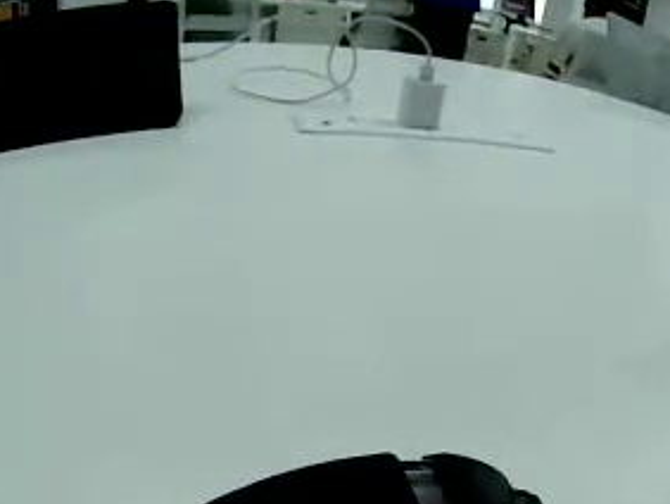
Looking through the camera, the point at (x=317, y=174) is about 0.379 m away.
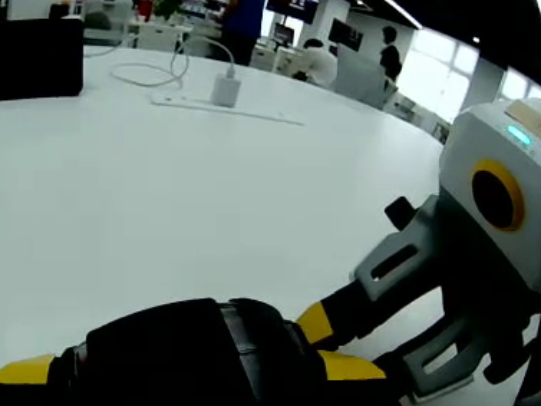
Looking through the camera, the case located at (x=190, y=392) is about 0.058 m away.
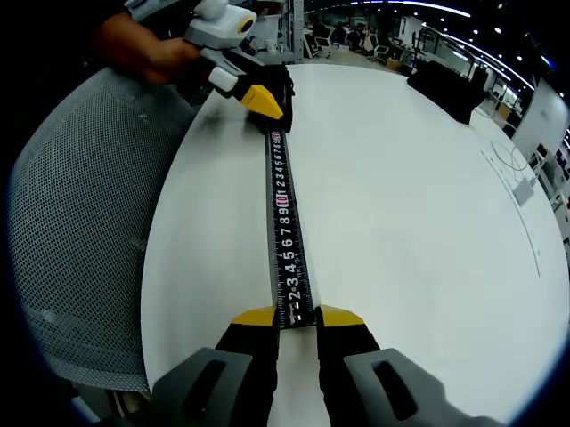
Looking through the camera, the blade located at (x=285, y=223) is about 0.151 m away.
